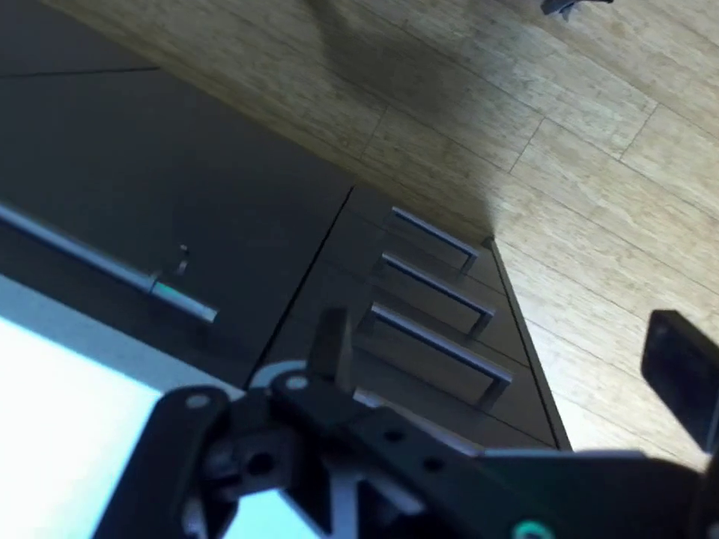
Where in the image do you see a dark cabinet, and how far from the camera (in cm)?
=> (x=237, y=195), 72.1 centimetres
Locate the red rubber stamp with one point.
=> no red rubber stamp in view
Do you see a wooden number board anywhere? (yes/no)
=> no
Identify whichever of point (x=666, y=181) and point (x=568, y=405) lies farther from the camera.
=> point (x=568, y=405)
